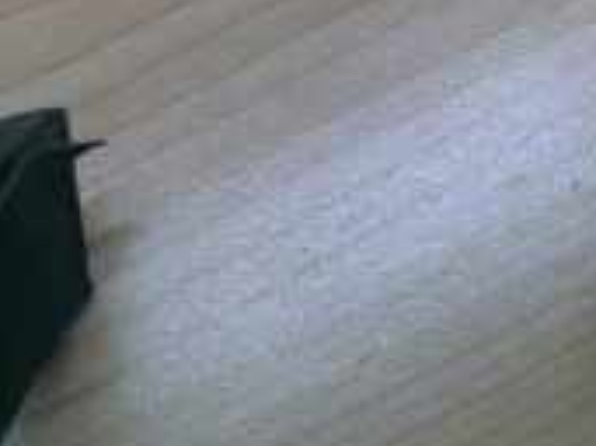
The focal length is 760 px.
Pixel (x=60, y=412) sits 10 centimeters from the camera.
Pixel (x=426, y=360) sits 10 centimeters from the camera.
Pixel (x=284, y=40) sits 12 centimeters from the camera.
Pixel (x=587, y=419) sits 10 centimeters from the camera.
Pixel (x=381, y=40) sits 12 centimeters from the camera.
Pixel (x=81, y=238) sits 10 centimeters from the camera.
